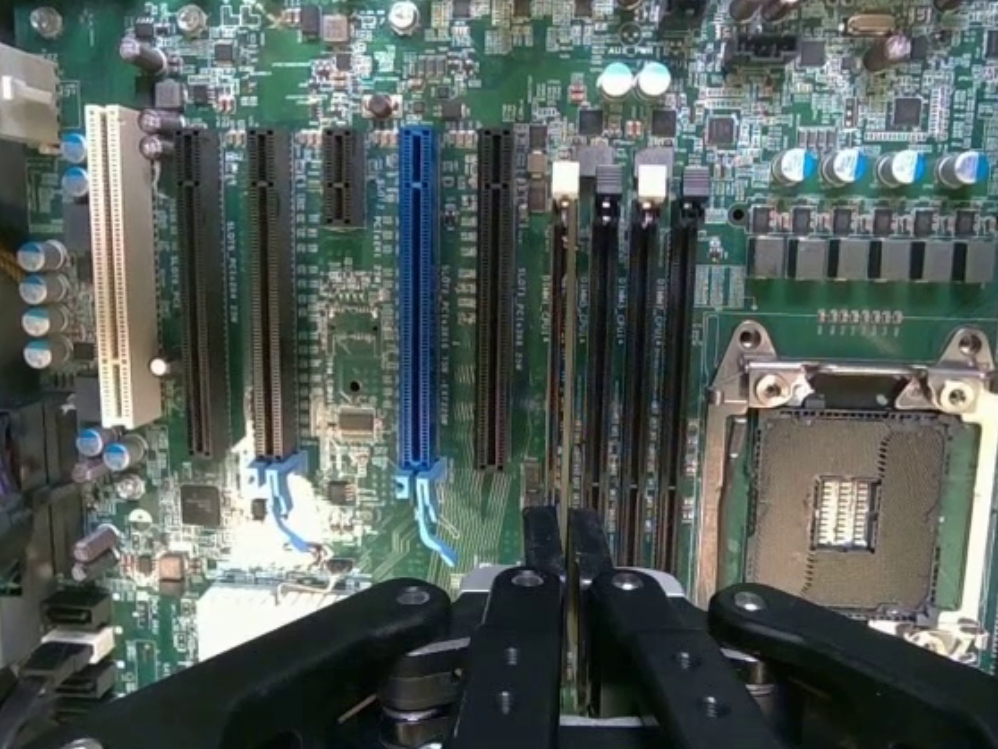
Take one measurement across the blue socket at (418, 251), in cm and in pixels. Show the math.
Physical size ≈ 9.0 cm
Endpoints: (418, 126), (418, 472)
Size in pixels = 472 − 126 = 346 px
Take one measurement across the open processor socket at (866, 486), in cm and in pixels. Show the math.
Physical size ≈ 7.6 cm
Endpoints: (704, 475), (991, 496)
Size in pixels = √((991 − 704)² + (496 − 475)²) = 288 px
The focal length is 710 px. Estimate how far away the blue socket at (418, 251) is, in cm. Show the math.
Distance from the camera = focal length × physical size ÷ size in pixels = 710 × 9.0 ÷ 346 = 18.5 cm
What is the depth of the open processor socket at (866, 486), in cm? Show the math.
Distance from the camera = focal length × physical size ÷ size in pixels = 710 × 7.6 ÷ 288 = 18.7 cm
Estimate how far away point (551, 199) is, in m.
0.185
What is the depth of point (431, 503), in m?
0.189
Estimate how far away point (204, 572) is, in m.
0.209
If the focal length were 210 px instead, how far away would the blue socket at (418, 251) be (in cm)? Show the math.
Distance from the camera = focal length × physical size ÷ size in pixels = 210 × 9.0 ÷ 346 = 5.5 cm
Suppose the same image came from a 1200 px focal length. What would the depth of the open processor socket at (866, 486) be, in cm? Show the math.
Distance from the camera = focal length × physical size ÷ size in pixels = 1200 × 7.6 ÷ 288 = 31.7 cm
